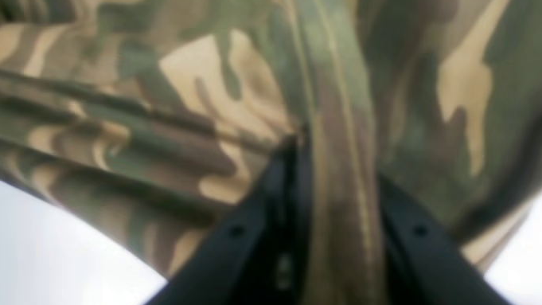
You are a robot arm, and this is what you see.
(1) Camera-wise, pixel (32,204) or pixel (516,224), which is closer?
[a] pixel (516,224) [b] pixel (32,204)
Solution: [a]
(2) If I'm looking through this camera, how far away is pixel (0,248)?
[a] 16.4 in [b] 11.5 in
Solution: [b]
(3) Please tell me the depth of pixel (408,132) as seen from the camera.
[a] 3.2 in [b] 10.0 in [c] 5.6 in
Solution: [c]
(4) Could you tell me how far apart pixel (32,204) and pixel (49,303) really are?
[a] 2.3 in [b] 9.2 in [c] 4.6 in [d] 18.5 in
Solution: [a]
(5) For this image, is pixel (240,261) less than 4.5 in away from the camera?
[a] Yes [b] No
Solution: [a]
